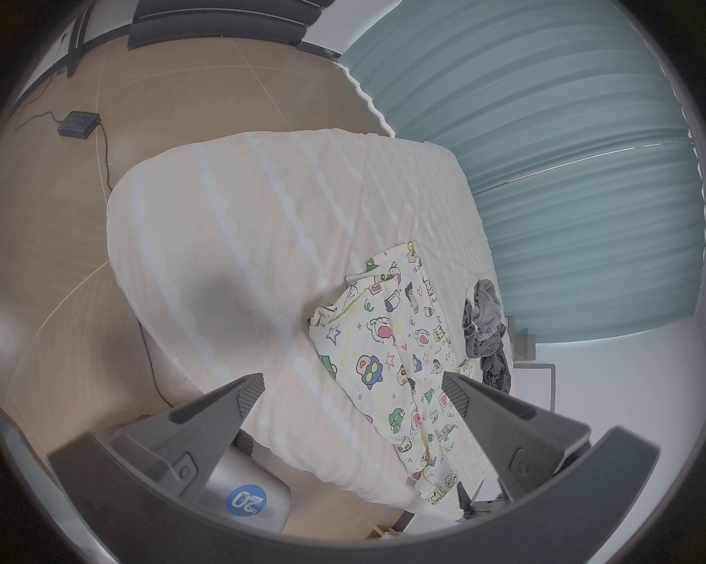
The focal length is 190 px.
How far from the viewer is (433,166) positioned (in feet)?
2.10

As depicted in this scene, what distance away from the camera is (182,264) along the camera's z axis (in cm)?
13.8

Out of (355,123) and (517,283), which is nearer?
(355,123)

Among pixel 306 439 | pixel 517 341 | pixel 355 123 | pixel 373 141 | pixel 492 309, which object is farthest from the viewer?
pixel 517 341

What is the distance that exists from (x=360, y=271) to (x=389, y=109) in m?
1.75

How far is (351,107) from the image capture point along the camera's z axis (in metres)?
1.10

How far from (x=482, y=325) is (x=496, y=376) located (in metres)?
0.34

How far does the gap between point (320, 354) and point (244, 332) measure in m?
0.08

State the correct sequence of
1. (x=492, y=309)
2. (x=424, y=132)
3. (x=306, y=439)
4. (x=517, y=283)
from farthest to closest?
(x=517, y=283)
(x=424, y=132)
(x=492, y=309)
(x=306, y=439)

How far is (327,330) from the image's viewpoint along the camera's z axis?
206mm

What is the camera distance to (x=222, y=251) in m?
0.16

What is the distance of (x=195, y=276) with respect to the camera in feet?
0.47

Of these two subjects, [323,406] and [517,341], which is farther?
[517,341]

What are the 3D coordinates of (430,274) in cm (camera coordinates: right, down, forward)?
(18.7, -1.8, 44.0)

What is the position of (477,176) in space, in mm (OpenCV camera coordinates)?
(941, -796, 1154)

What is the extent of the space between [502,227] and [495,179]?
38.3 centimetres

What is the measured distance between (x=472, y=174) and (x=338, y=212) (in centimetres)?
147.7

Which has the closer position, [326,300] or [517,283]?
[326,300]

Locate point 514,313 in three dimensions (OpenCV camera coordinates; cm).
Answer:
(165.4, 32.5, 155.8)

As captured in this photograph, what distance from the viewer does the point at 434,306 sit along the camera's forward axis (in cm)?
41.7

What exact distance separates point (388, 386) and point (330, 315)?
0.16 m

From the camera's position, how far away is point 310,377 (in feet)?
0.66

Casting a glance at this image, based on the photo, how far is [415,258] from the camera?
392mm
